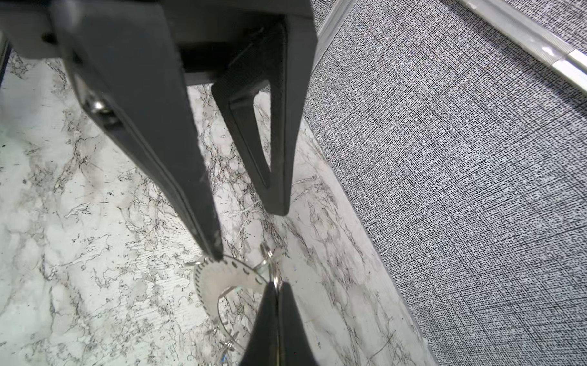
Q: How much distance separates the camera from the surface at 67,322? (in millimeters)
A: 240 mm
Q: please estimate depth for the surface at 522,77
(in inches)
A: 16.5 in
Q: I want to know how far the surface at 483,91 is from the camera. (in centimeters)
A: 46.3 cm
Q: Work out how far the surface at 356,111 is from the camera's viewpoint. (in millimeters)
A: 677 mm
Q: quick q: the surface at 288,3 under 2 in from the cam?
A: no
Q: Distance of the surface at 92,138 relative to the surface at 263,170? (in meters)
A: 0.409 m
